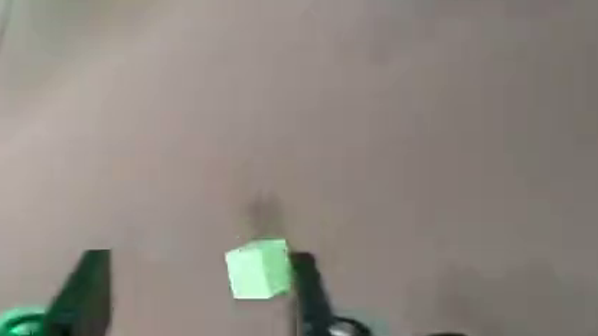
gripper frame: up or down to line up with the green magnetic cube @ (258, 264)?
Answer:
Move down.
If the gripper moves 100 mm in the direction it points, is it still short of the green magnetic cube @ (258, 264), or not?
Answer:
No
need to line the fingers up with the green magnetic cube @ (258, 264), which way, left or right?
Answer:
I'd say right.
